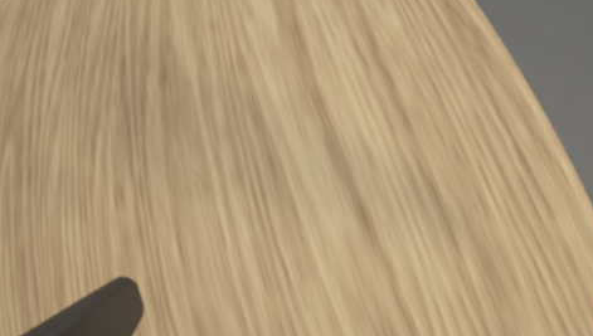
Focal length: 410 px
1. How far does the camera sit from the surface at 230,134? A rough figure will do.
13 centimetres
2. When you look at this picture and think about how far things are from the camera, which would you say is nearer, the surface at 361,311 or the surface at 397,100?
The surface at 361,311
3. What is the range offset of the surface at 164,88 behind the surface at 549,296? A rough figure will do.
5 centimetres
